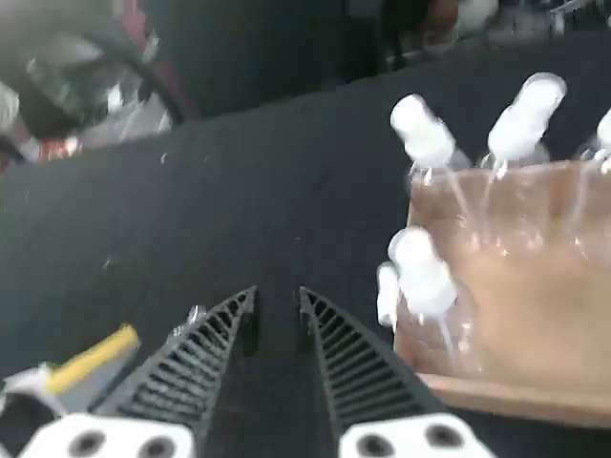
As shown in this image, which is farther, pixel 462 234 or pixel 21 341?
pixel 21 341

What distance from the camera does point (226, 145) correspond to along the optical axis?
48.0cm

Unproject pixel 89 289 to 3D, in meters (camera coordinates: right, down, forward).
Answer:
(-0.223, 0.071, 0.462)

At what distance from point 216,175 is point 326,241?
16.6 centimetres

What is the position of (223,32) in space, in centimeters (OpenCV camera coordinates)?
(-12.6, -31.7, 72.6)

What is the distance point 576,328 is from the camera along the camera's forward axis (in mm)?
260

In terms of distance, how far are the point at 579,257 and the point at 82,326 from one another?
0.435 meters

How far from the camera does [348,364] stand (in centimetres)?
9.7

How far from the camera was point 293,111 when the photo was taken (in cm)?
46.0

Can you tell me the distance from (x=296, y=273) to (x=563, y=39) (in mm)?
301

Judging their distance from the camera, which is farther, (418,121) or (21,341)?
(21,341)

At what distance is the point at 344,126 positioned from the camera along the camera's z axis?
1.370ft

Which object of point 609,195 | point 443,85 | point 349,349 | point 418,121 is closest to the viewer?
point 349,349

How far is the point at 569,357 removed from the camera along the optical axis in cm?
25.4

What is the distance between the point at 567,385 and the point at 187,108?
81.5 centimetres

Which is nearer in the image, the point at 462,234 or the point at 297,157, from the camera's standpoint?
the point at 462,234

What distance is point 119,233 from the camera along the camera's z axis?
0.485 metres

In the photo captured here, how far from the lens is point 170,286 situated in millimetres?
410

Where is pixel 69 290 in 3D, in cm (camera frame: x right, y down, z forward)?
(-25.3, 7.4, 47.7)

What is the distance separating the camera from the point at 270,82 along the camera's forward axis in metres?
0.791

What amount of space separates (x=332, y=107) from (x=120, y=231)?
0.270m

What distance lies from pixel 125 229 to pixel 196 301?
0.501 feet

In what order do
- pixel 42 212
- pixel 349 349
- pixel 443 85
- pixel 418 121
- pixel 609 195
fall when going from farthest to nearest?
pixel 42 212, pixel 443 85, pixel 609 195, pixel 418 121, pixel 349 349
